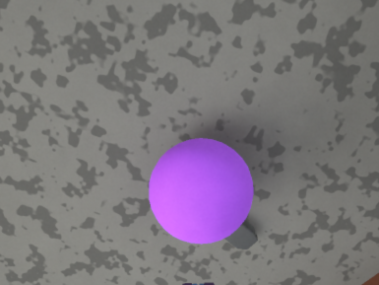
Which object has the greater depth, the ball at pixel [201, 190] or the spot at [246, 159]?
spot at [246, 159]
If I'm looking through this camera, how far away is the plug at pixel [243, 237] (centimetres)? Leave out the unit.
18.4
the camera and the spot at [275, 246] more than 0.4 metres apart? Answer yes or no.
no
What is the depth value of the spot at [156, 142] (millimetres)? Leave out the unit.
180
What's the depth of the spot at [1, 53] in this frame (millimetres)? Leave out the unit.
172
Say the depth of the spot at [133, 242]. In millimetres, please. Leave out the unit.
205
